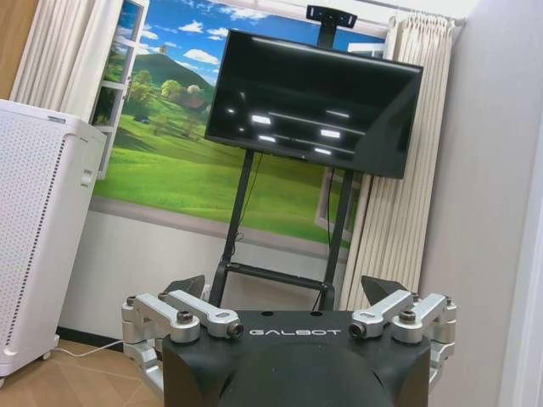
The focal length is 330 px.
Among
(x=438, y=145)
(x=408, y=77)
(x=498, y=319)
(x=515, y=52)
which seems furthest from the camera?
(x=438, y=145)

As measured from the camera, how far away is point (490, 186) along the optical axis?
1324 mm

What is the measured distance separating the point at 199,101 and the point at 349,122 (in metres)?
0.833

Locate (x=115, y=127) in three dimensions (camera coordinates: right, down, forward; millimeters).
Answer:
(-839, -434, 1823)

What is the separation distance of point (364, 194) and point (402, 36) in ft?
2.924

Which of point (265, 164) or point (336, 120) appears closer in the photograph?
point (336, 120)

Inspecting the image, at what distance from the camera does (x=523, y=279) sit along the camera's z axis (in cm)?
106.0

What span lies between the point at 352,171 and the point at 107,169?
131.2 cm

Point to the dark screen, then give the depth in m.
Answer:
(310,102), 1.595 m

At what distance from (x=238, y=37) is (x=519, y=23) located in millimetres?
1211

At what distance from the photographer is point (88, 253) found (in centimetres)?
177.3

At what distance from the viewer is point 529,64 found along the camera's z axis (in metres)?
1.261

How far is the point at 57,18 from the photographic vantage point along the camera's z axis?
5.582ft

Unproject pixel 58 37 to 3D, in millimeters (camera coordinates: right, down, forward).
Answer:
(-1081, -874, 1701)

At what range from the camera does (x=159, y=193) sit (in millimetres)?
1802

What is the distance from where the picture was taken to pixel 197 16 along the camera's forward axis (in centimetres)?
188.0

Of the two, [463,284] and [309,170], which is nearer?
[463,284]

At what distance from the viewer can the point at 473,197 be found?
4.645ft
